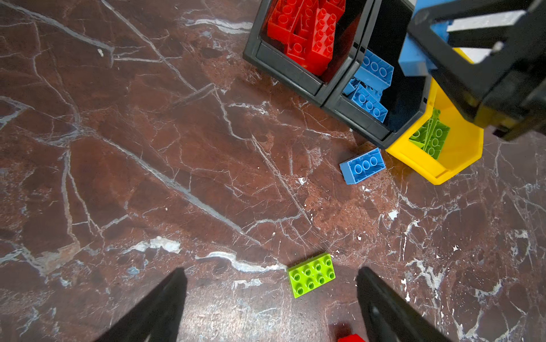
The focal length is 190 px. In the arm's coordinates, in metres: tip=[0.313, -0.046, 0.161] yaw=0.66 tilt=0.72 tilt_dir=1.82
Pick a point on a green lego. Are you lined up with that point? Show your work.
Green lego: at (311, 273)
Going straight down, the gripper lands at: (232, 236)
Offset right in the image ≈ 0.100 m
Offset up in the image ≈ -0.046 m
Image right, in the arm's axes = (cos(yaw), sin(yaw)) = (cos(0.66), sin(0.66)) = (0.790, 0.613)
Image up, in the arm's axes = (-sin(yaw), cos(yaw)) = (-0.613, 0.790)
Move = offset right · image right + offset up · image up = 0.100 · (0.790, 0.613) + (-0.046) · (-0.613, 0.790) = (0.107, 0.025) m
Target = tip + move = (0.313, -0.046) + (0.107, 0.025) = (0.420, -0.021) m
Length of the move = √(0.107² + 0.025²) = 0.110 m
Lined up (within 0.02 m)? 0.110 ≥ 0.02, so no
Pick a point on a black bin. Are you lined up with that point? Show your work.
Black bin: at (354, 118)
Going straight down, the gripper lands at: (232, 236)
Offset right in the image ≈ 0.162 m
Offset up in the image ≈ 0.148 m
Image right, in the arm's axes = (cos(yaw), sin(yaw)) = (cos(0.66), sin(0.66)) = (0.790, 0.613)
Image up, in the arm's axes = (-sin(yaw), cos(yaw)) = (-0.613, 0.790)
Move = offset right · image right + offset up · image up = 0.162 · (0.790, 0.613) + 0.148 · (-0.613, 0.790) = (0.037, 0.216) m
Target = tip + move = (0.313, -0.046) + (0.037, 0.216) = (0.350, 0.170) m
Length of the move = √(0.037² + 0.216²) = 0.219 m
Lined up (within 0.02 m)? 0.219 ≥ 0.02, so no
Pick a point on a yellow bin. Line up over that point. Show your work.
Yellow bin: at (460, 160)
Going straight down, the gripper lands at: (232, 236)
Offset right in the image ≈ 0.342 m
Offset up in the image ≈ 0.098 m
Image right, in the arm's axes = (cos(yaw), sin(yaw)) = (cos(0.66), sin(0.66)) = (0.790, 0.613)
Image up, in the arm's axes = (-sin(yaw), cos(yaw)) = (-0.613, 0.790)
Move = offset right · image right + offset up · image up = 0.342 · (0.790, 0.613) + 0.098 · (-0.613, 0.790) = (0.210, 0.287) m
Target = tip + move = (0.313, -0.046) + (0.210, 0.287) = (0.523, 0.241) m
Length of the move = √(0.210² + 0.287²) = 0.356 m
Lined up before the move (within 0.02 m)? 0.356 ≥ 0.02, so no
